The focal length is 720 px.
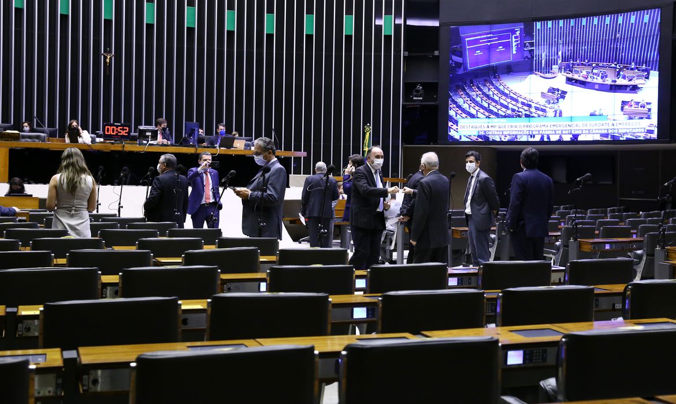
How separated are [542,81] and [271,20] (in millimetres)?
6668

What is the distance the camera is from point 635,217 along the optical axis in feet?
39.2

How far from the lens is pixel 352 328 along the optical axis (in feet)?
13.1

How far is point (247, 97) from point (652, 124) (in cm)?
924

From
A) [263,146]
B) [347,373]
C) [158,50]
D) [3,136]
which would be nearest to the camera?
[347,373]

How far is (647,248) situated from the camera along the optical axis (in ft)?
25.1

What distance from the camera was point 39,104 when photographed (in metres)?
15.9

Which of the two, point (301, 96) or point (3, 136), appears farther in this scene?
point (301, 96)

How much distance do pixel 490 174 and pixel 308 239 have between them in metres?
8.81

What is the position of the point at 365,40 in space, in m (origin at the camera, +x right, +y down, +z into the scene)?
(0.69, -4.10, 18.11)

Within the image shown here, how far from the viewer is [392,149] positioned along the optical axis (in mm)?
18453

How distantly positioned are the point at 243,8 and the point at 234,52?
1105mm

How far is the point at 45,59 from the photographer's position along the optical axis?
1589cm

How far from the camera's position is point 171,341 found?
2.61 m

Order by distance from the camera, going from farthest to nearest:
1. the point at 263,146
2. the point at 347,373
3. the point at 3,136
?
the point at 3,136 → the point at 263,146 → the point at 347,373

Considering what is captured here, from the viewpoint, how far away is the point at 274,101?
17812mm

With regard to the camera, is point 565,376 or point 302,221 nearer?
point 565,376

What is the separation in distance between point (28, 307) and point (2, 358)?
3.08 feet

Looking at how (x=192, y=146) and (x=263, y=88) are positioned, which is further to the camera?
(x=263, y=88)

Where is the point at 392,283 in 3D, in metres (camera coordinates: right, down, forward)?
(0.29, 0.44, 3.85)

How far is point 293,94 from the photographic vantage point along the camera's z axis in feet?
58.8

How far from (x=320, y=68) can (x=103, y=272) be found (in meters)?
14.4

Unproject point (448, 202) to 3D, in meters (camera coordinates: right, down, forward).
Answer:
(0.99, 0.01, 6.43)
